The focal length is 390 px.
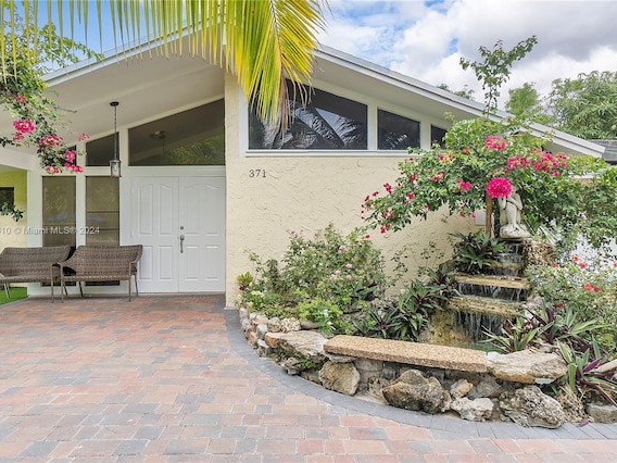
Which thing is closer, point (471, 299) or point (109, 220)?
point (471, 299)

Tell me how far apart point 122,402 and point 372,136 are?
15.8 ft

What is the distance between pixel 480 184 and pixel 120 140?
20.6 ft

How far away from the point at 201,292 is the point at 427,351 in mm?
5291

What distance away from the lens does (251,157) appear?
6000 mm

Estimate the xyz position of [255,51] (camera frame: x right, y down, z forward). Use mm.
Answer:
(-268, -917, 2006)

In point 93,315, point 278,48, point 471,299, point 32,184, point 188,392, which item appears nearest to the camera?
point 278,48

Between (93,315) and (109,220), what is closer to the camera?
(93,315)

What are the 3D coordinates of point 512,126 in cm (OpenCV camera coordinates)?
(239, -123, 462)

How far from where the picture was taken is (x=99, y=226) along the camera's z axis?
7341 millimetres

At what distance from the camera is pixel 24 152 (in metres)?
6.83

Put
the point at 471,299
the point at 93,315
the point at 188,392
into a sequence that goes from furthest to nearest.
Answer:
the point at 93,315 > the point at 471,299 > the point at 188,392

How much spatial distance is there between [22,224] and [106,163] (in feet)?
7.95

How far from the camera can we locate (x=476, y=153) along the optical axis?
14.6 feet

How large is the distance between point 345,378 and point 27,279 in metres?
6.07

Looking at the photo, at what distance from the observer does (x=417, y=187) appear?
4.51 m

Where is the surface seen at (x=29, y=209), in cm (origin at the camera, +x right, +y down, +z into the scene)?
(-508, -41, 718)

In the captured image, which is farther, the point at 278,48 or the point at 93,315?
the point at 93,315

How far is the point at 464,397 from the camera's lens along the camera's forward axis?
2.89 meters

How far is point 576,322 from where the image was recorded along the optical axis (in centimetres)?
346

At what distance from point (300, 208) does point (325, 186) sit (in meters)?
0.51

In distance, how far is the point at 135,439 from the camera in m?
2.45

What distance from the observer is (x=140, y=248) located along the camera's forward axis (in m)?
7.14
